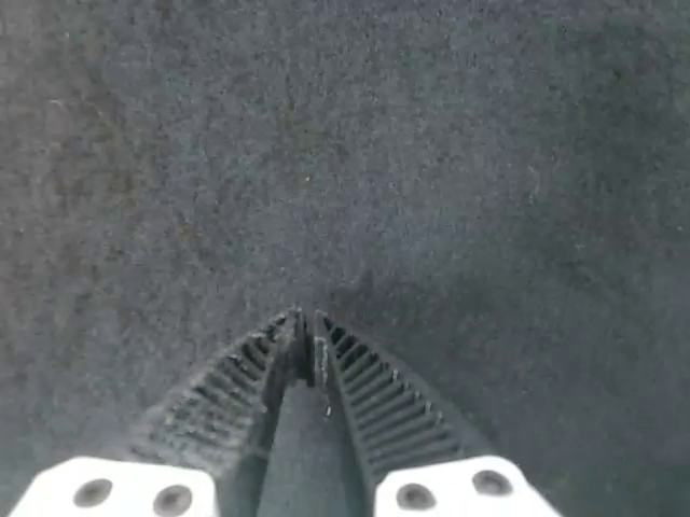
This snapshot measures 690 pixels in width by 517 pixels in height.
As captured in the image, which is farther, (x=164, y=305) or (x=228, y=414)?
(x=164, y=305)

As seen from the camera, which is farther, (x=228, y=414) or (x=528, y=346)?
(x=528, y=346)

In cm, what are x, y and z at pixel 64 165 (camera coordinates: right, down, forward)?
(-7.7, -2.4, 13.8)

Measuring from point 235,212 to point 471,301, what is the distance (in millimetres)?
72

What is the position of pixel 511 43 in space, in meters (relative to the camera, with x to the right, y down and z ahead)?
(0.051, -0.062, 0.146)

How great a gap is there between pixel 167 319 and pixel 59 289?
0.100 feet

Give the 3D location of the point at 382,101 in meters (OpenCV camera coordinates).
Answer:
(0.013, -0.044, 0.143)

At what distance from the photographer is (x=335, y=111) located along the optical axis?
0.143 m

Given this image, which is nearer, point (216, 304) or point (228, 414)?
point (228, 414)

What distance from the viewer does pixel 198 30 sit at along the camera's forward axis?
0.464 ft

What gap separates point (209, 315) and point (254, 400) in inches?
1.97

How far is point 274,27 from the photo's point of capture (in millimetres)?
142

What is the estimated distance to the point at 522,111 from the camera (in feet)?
0.490

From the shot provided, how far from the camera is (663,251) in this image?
0.145 metres

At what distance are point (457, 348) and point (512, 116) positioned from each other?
0.235 feet

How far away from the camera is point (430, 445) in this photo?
83mm

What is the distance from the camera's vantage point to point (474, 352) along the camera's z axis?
139mm

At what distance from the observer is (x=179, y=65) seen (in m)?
0.142

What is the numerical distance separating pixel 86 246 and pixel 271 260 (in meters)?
0.051

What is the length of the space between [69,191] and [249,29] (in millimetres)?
68

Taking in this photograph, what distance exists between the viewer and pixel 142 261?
13.7 centimetres
